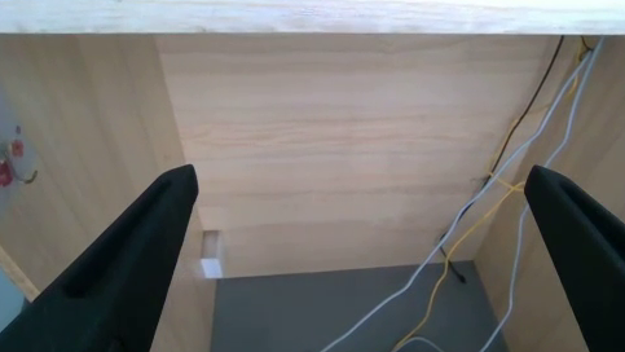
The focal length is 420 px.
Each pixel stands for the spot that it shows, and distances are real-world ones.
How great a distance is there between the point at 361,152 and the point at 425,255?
446mm

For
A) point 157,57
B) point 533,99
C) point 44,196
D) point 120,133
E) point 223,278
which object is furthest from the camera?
point 223,278

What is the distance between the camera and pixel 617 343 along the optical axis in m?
0.09

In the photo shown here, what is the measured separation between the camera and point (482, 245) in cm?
110.3

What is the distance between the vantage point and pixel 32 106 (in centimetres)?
32.1

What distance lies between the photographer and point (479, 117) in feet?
2.73

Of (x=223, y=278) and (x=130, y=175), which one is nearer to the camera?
(x=130, y=175)

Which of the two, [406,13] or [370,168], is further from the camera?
[370,168]

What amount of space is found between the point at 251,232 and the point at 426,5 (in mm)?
856

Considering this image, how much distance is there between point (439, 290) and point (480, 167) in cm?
36.9

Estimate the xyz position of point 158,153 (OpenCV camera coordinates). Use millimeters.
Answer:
(-228, -31, 639)

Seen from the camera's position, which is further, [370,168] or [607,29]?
[370,168]

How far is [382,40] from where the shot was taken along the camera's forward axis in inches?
27.74

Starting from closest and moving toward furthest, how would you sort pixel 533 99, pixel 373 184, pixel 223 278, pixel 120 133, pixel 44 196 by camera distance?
pixel 44 196 < pixel 120 133 < pixel 533 99 < pixel 373 184 < pixel 223 278

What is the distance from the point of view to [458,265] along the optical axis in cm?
115.2

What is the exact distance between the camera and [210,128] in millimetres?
777

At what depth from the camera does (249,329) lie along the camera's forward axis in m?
1.02

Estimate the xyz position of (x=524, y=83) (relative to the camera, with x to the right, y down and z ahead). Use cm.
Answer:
(39.7, -17.2, 78.5)

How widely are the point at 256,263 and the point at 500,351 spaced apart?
25.52 inches

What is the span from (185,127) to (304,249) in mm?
456

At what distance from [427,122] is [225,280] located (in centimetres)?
65.3

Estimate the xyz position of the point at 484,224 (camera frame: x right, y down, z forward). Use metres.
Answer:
(0.438, 0.127, 1.060)

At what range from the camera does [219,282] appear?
110.1 cm
